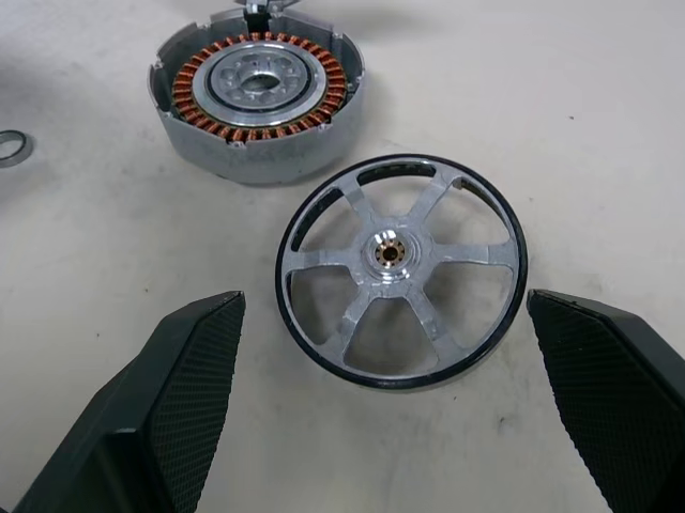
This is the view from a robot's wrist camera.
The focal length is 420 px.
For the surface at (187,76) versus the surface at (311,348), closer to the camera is the surface at (311,348).
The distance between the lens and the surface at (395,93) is 213 mm.
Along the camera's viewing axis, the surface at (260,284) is 155 mm out.
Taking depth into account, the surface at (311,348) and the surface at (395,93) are 143 mm apart.
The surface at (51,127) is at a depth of 191 mm.
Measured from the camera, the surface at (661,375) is 62 mm away.
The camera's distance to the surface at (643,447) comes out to 64 mm.
